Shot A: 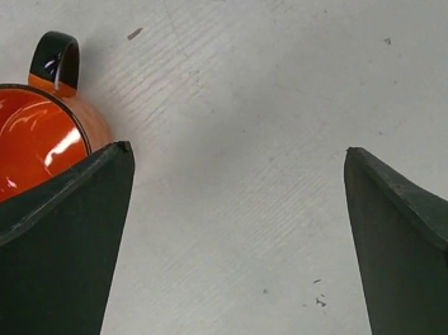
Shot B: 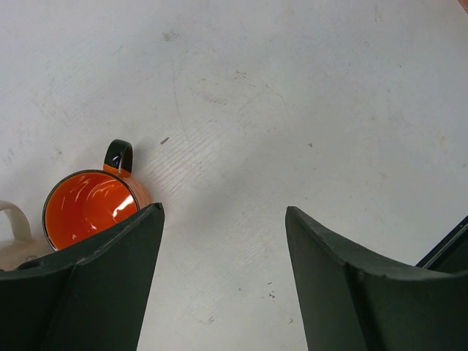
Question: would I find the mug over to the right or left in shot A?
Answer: left

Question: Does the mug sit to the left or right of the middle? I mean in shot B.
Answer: left

